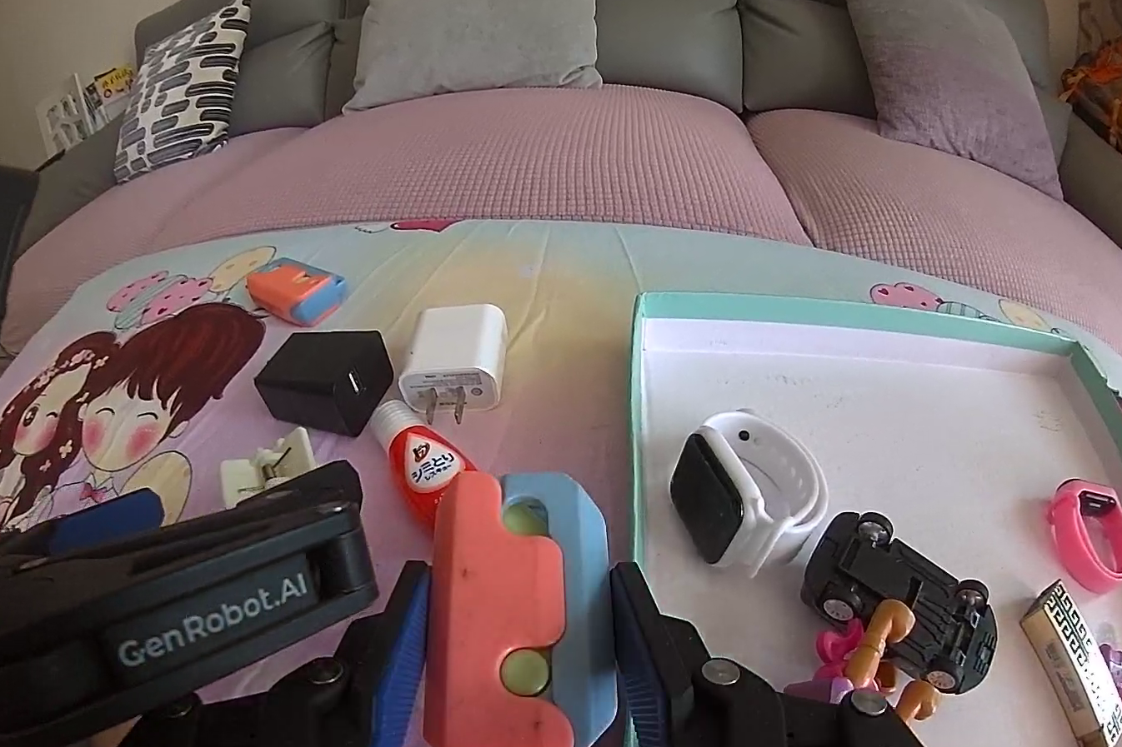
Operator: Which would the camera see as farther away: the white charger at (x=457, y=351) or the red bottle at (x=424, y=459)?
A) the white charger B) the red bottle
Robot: A)
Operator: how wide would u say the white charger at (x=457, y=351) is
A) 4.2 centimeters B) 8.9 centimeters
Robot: A)
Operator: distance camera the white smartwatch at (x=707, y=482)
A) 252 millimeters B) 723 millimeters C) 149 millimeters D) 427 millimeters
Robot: C)
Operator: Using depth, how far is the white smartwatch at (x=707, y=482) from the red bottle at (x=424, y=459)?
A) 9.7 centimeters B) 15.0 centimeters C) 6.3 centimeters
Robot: A)
